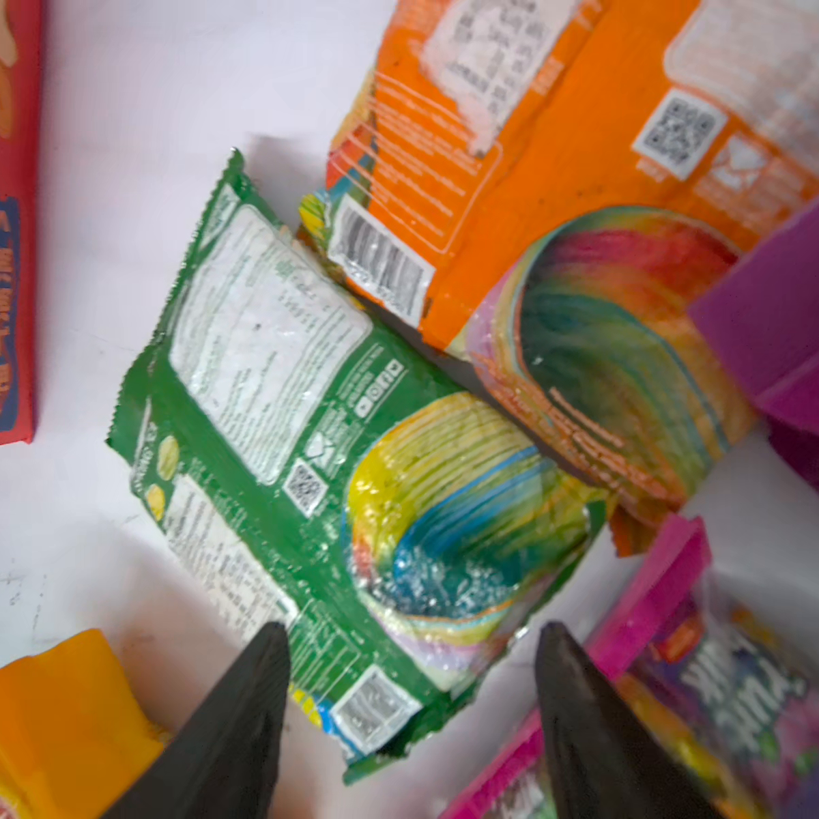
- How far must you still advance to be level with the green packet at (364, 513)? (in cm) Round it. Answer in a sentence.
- The remaining forward travel before the fingers are even with the green packet is 3 cm.
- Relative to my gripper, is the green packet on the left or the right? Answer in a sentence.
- Horizontally, the green packet is offset from the gripper to the left.
